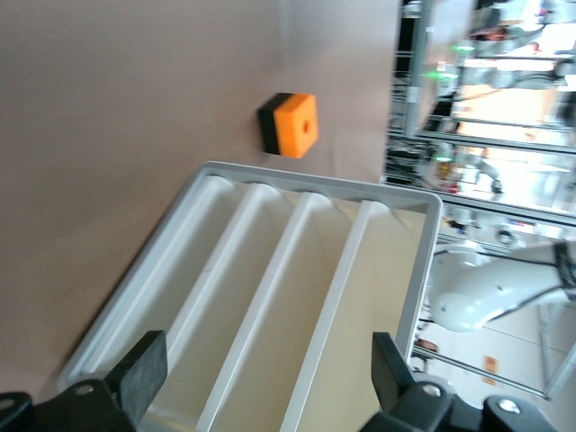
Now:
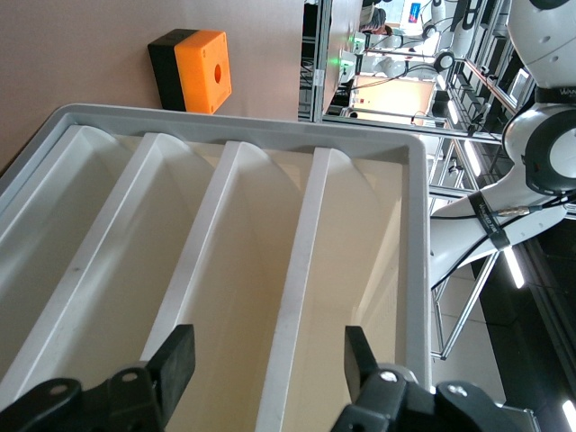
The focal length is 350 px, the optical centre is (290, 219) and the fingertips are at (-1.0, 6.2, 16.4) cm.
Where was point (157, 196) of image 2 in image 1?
[256, 225]
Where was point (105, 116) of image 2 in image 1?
[228, 171]
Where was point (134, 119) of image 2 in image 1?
[246, 173]
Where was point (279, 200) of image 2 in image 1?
[340, 230]
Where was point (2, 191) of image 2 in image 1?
[168, 219]
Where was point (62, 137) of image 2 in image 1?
[201, 183]
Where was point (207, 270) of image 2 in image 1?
[284, 277]
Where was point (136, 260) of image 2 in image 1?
[242, 265]
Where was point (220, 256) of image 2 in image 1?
[294, 269]
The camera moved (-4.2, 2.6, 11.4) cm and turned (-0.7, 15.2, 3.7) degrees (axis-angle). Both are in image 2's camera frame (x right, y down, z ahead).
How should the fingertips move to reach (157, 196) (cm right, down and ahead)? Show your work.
Same point in image 1: (256, 225)
Lens distortion: small
With the camera's turn undone = (256, 225) rotated by (0.7, -15.2, -3.7) degrees = (158, 226)
Disparity in y = 226 - 196 = 30 px
Pixels from centre = 226 - 219 = 7 px
Depth = (focal length * move down - pixels from centre * move ahead) / disparity = (350 * 2.6 - 7 * 11.4) / 30 = (910 - 79.8) / 30 = 830.2 / 30 = 27.7 cm
Right of the camera = (x - centre x) * depth / focal length = (157 - 290) * 27.7 / 350 = -10.5 cm
Down from the camera = (y - centre y) * depth / focal length = (196 - 219) * 27.7 / 350 = -1.8 cm
From the fingertips = (right, down, depth) - fingertips = (-10.5, -1.8, 27.7) - (-1.0, 6.2, 16.4) = (-9.5, -8.0, 11.3) cm
Would closing now pinch that exact spot? no
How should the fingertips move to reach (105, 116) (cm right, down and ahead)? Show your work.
Same point in image 1: (228, 171)
Lens distortion: small
With the camera's turn undone = (228, 171) rotated by (0.7, -15.2, -3.7) degrees = (121, 170)
Disparity in y = 170 - 116 = 54 px
Pixels from centre = 170 - 219 = -49 px
Depth = (focal length * move down - pixels from centre * move ahead) / disparity = (350 * 2.6 - (-49) * 11.4) / 54 = (910 - (-558.6)) / 54 = 1468.6 / 54 = 27.2 cm
Right of the camera ≈ -14.5 cm
Down from the camera ≈ -8.1 cm
From the fingertips = (right, down, depth) - fingertips = (-14.5, -8.1, 27.2) - (-1.0, 6.2, 16.4) = (-13.5, -14.3, 10.8) cm
Would closing now pinch that exact spot? no
